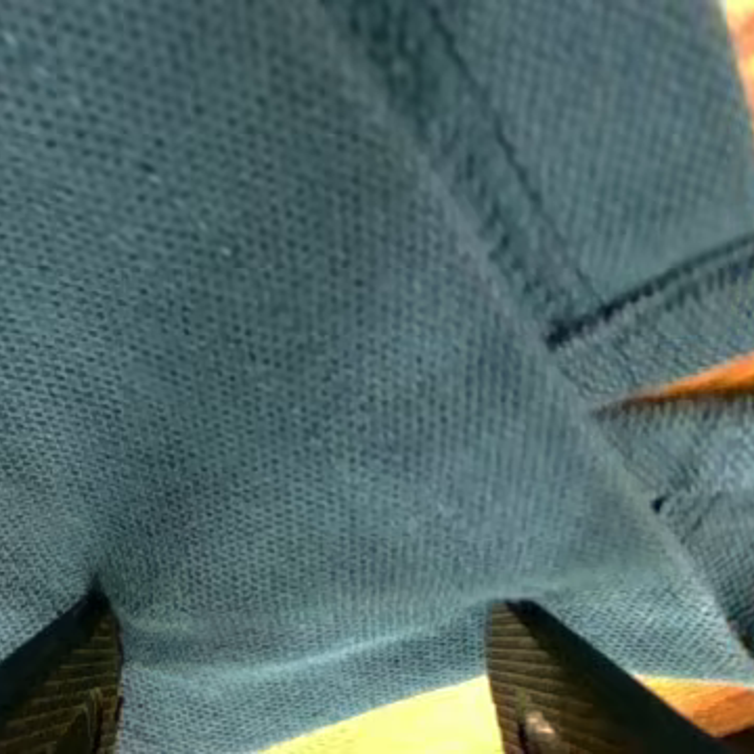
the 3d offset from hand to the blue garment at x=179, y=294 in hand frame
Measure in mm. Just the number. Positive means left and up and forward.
11, 54, -17

